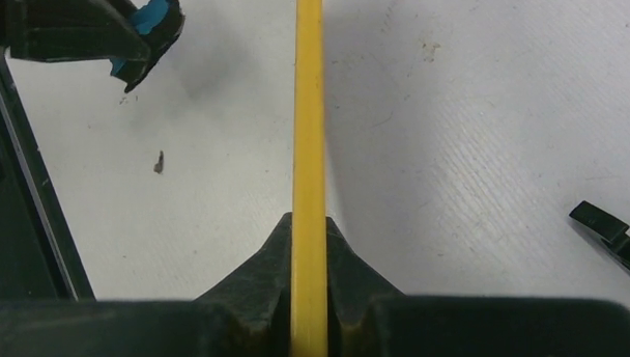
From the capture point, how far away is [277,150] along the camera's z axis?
1.181 feet

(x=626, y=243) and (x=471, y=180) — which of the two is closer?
(x=626, y=243)

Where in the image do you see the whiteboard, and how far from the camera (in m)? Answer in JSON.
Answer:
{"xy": [481, 118], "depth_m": 0.310}

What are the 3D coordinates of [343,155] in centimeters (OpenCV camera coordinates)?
(2.1, -1.8, 34.0)

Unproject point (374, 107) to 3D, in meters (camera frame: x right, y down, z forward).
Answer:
(0.045, -0.053, 0.338)

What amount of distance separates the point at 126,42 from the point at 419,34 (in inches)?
8.23

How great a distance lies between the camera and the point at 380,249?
318 mm

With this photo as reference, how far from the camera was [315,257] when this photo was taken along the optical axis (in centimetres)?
8.3

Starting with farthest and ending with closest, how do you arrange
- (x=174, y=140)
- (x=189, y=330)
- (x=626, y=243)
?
(x=174, y=140) → (x=626, y=243) → (x=189, y=330)

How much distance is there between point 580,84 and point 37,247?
0.478 meters

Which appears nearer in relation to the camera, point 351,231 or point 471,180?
point 471,180

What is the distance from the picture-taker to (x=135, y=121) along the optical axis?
416mm

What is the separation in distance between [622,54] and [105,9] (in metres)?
0.334

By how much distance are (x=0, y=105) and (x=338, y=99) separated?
0.388 meters

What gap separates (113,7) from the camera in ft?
0.959

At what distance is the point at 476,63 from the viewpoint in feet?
1.042

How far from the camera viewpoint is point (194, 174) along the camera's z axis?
15.06 inches

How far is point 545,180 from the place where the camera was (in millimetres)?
289
